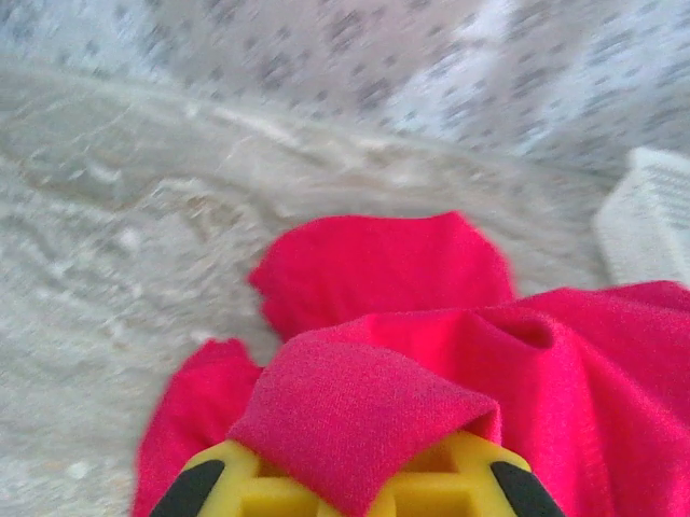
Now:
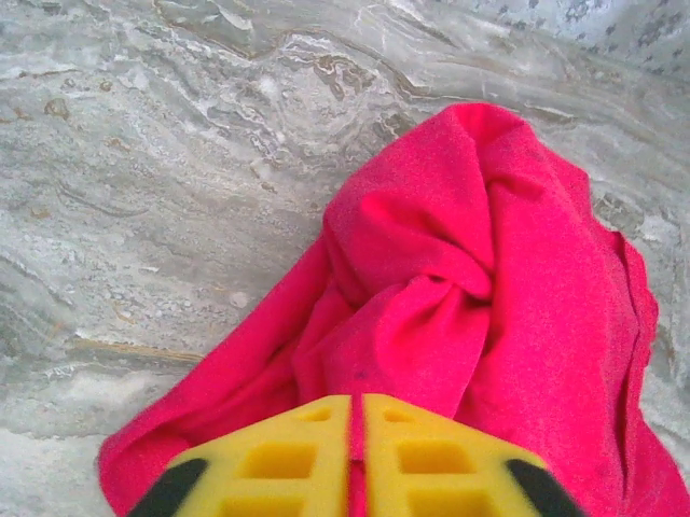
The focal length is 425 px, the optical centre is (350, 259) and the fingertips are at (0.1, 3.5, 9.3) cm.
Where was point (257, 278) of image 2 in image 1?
[98, 444]
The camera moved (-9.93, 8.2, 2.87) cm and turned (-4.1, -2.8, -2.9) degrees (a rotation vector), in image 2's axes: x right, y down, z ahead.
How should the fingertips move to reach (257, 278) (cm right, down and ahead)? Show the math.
In image 1: (98, 444)
Lens distortion: small
Without the rotation = (98, 444) rotated by (4.1, 2.8, 2.9) degrees = (124, 393)
Shift in x = 124 − 257 = -133 px
Pixels from centre = 124 − 350 = -226 px
Depth = (focal length × move right − pixels from centre × move ahead) ÷ shift = (425 × (-9.93) − (-226) × 2.87) ÷ (-133) = (-4220.25 − (-648.62)) ÷ (-133) = -3571.63 ÷ (-133) = 26.9 cm
Right of the camera = (x − centre x) × depth ÷ focal length = (257 − 350) × 26.9 ÷ 425 = -5.9 cm
Down from the camera = (y − centre y) × depth ÷ focal length = (278 − 259) × 26.9 ÷ 425 = 1.2 cm
From the fingertips = (right, down, depth) − fingertips = (-5.9, 1.2, 26.9) − (0.1, 3.5, 9.3) = (-6.0, -2.3, 17.6) cm
Would closing now pinch that exact spot? no
